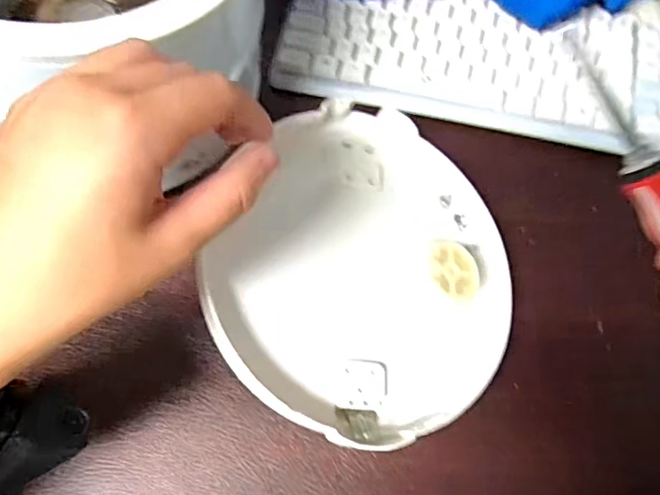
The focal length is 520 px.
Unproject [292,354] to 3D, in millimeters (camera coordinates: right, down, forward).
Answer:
(-22, 63, 310)

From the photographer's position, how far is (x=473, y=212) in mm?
384

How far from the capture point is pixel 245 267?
311 mm

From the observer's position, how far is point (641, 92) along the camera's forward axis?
418mm

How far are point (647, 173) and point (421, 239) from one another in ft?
0.534

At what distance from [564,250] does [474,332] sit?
0.346 feet

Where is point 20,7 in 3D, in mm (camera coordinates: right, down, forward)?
(-210, -163, 356)

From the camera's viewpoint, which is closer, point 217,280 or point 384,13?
point 217,280

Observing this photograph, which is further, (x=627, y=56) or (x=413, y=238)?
(x=627, y=56)

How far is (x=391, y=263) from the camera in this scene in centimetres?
36.5

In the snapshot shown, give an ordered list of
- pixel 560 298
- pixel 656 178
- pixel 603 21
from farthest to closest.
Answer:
pixel 603 21, pixel 560 298, pixel 656 178

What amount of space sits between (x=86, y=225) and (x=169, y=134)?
0.128ft

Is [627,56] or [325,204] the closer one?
[325,204]

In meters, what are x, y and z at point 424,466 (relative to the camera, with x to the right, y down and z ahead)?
(0.061, 0.140, 0.336)

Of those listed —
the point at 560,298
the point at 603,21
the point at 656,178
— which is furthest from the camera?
the point at 603,21

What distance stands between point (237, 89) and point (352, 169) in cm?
17.6

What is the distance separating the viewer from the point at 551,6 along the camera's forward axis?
41.4cm

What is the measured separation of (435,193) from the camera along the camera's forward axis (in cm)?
38.7

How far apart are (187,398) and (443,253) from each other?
193mm

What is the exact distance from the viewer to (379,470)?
33.3 cm

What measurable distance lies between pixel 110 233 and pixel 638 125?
1.326 ft

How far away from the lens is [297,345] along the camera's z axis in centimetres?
31.4

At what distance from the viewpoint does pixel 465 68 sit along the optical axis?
426 mm
